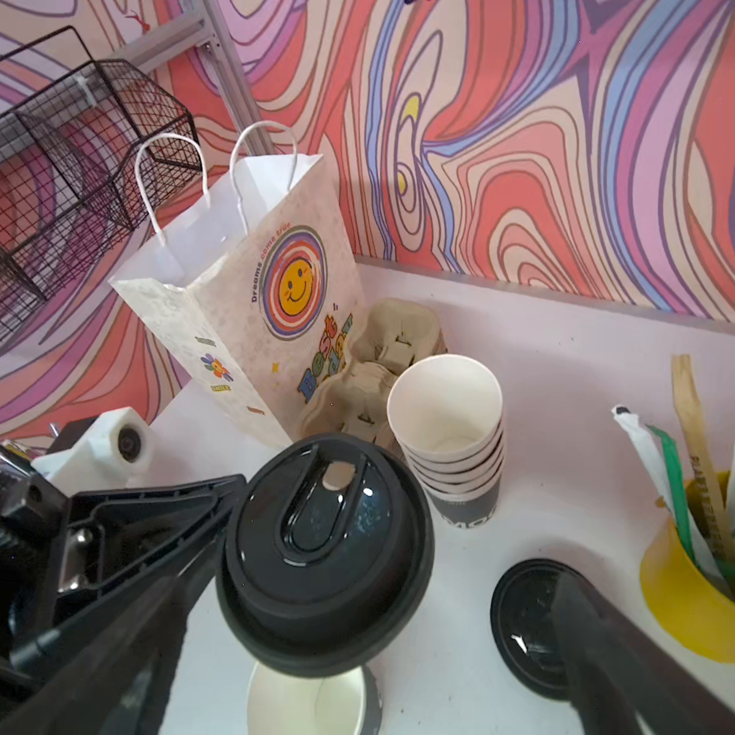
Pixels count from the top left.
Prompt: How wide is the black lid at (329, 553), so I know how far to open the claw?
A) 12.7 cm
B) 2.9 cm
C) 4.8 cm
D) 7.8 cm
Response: D

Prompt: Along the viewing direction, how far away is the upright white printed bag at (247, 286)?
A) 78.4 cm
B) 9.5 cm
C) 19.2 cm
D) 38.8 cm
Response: D

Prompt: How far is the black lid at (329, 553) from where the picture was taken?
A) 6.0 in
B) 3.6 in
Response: A

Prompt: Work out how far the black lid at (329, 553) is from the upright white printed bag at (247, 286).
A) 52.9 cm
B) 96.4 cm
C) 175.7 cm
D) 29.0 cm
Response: D

